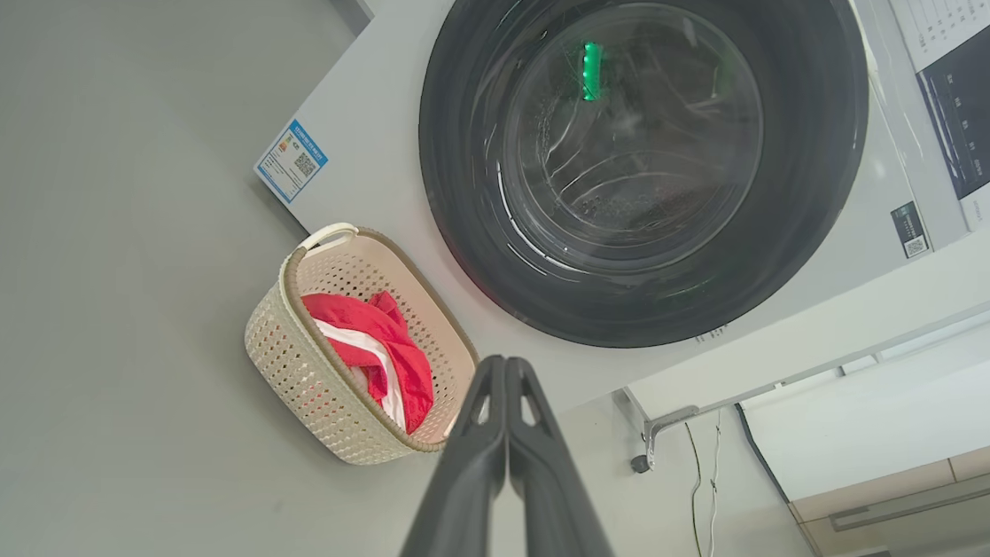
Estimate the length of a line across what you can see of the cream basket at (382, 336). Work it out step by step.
Physical size ≈ 22.7 cm
Edges: (290, 409), (436, 295)
Size in the image = √((436 − 290)² + (409 − 295)²) = 185 px
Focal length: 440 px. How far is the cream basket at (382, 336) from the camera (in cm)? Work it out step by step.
Depth = focal length × physical size ÷ size in the image = 440 × 22.7 ÷ 185 = 54.0 cm
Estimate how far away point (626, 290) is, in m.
0.520
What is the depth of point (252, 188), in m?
0.617
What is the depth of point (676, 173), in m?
0.488
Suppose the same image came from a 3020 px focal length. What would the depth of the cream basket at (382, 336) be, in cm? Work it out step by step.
Depth = focal length × physical size ÷ size in the image = 3020 × 22.7 ÷ 185 = 370.6 cm
